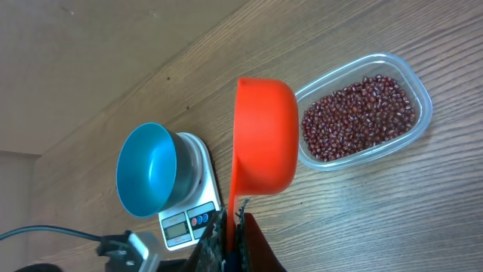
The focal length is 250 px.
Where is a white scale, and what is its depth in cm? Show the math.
Position in the image: (185, 218)
Endpoints: (180, 248), (204, 144)
Size in pixels = √((204 - 180)² + (248 - 144)²) = 107 px
Actual size ≈ 20.4 cm
Distance from the camera = focal length · actual size / size in pixels = 250 · 20.4 / 107 = 47.7 cm
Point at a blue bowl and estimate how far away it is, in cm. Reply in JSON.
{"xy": [155, 171], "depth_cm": 50.7}
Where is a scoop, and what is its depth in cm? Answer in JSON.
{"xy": [266, 127], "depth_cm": 9.2}
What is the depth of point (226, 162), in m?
0.466
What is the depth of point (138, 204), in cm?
45.7
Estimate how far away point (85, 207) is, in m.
0.701
